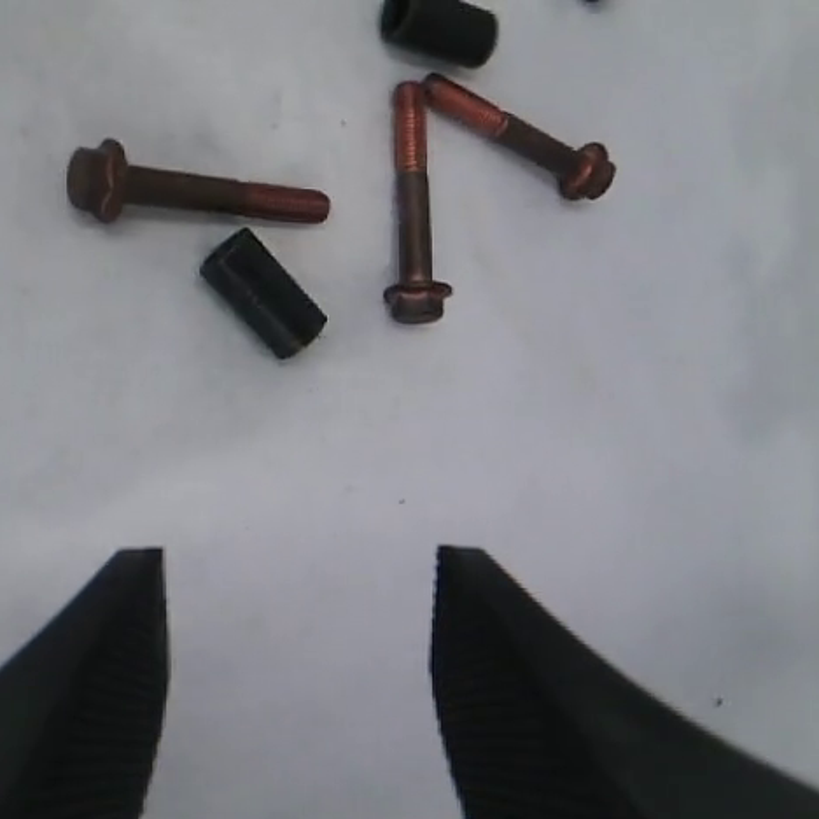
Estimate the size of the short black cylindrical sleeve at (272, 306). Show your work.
True size ≈ 3.6 cm
Opposite edges: (218, 245), (307, 346)
Apparent size = √((307 - 218)² + (346 - 245)²) = 135 px
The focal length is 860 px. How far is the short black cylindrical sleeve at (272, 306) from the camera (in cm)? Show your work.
Depth = focal length × true size / apparent size = 860 × 3.6 / 135 = 22.9 cm
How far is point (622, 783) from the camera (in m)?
0.065
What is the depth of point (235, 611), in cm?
22.9
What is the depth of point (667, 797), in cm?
6.3
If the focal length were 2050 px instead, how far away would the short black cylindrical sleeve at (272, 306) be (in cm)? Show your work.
Depth = focal length × true size / apparent size = 2050 × 3.6 / 135 = 54.7 cm
